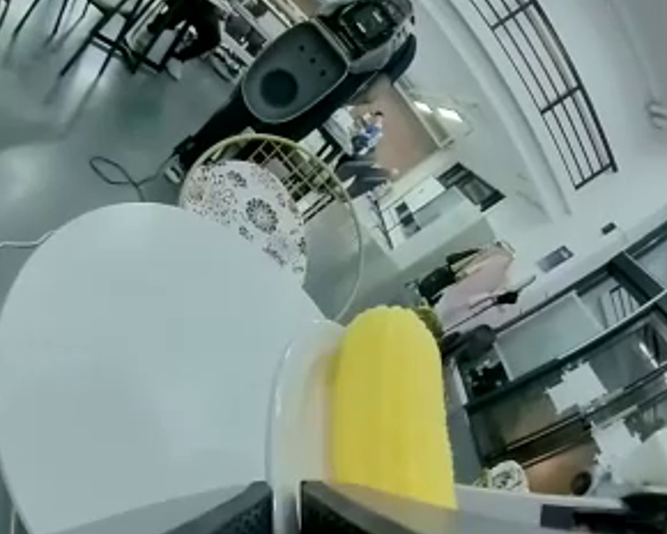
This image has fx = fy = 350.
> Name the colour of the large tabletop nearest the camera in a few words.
White, slightly bluish
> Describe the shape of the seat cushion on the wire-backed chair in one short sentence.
The cushion looks round.
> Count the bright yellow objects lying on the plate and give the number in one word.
One
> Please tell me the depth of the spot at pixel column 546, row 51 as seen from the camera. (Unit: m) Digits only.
4.08
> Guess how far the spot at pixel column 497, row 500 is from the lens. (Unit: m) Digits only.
0.14
